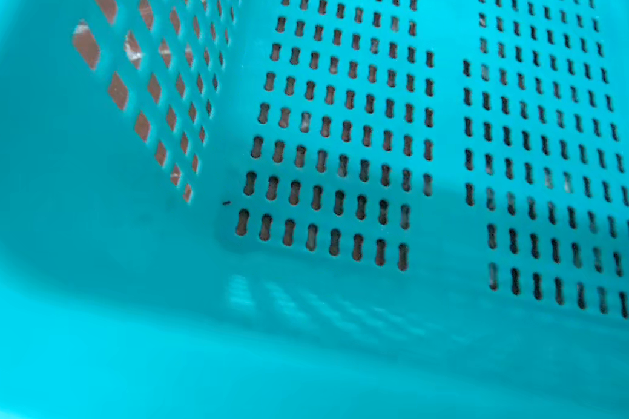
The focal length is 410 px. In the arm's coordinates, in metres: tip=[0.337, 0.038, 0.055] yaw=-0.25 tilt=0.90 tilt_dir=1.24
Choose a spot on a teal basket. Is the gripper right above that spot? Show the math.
Teal basket: pixel (344, 169)
Where the gripper would land: (247, 395)
Gap right in the picture ≈ 0.036 m
Gap up in the picture ≈ 0.075 m
Picture right, in the arm's axes = (cos(yaw), sin(yaw)) = (cos(-0.25), sin(-0.25)) = (0.969, -0.247)
Picture up, in the arm's axes = (-sin(yaw), cos(yaw)) = (0.247, 0.969)
Move = gap right × picture right + gap up × picture up = 0.036 × (0.969, -0.247) + 0.075 × (0.247, 0.969) = (0.053, 0.064) m
Goal = tip + move = (0.337, 0.038) + (0.053, 0.064) = (0.390, 0.102) m
Length of the move = √(0.053² + 0.064²) = 0.083 m
Lined up (within 0.02 m)? 0.083 ≥ 0.02, so no
